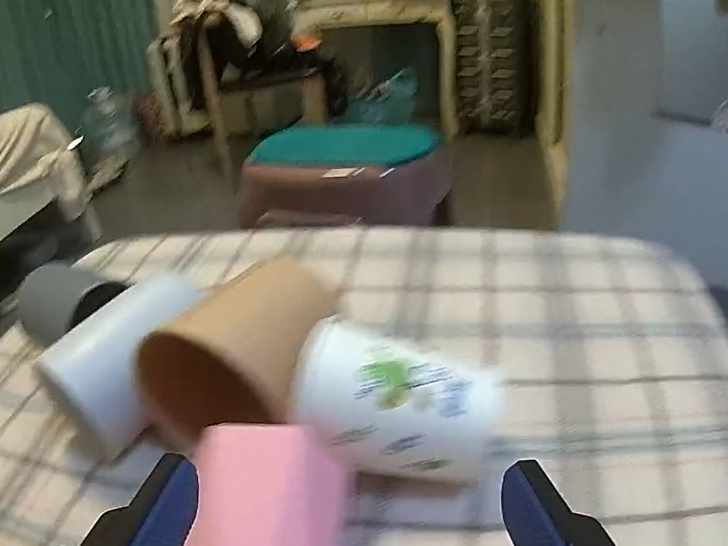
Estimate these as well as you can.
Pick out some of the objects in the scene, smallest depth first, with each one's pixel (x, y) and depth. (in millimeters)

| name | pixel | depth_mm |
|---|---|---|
| brown paper cup | [232, 357] | 192 |
| white paper cup | [381, 404] | 196 |
| white paper cup | [88, 373] | 222 |
| dark gray cup | [55, 297] | 283 |
| teal-topped stool | [302, 174] | 717 |
| clear plastic water bottle | [111, 133] | 2470 |

